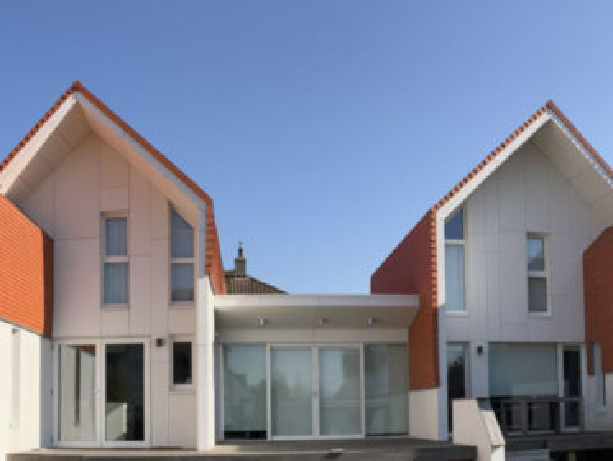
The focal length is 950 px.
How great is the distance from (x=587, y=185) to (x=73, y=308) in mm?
9863

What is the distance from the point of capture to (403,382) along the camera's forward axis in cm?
1782

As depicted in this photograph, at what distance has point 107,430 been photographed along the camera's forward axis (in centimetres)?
1573

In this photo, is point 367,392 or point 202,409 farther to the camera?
point 367,392

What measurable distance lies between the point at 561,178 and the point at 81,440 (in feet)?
33.3

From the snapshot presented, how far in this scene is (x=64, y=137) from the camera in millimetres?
15806

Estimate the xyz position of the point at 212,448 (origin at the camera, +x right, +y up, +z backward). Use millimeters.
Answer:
(-1485, -3415, -15022)

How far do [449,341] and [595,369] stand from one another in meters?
3.02

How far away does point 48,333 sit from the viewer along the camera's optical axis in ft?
52.1

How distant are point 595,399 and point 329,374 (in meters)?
5.05

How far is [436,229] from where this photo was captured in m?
16.5

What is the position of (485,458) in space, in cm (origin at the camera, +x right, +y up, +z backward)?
(256, -327, -1393)

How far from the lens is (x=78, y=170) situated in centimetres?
1622

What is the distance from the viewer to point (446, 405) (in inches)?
640

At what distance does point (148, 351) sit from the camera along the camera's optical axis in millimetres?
15855

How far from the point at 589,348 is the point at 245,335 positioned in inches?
259

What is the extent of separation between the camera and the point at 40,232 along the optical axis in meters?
15.6

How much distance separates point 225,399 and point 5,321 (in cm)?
493

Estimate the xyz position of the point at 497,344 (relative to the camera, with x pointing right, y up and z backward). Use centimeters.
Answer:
(351, -211, -1789)

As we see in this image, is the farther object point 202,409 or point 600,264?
point 600,264
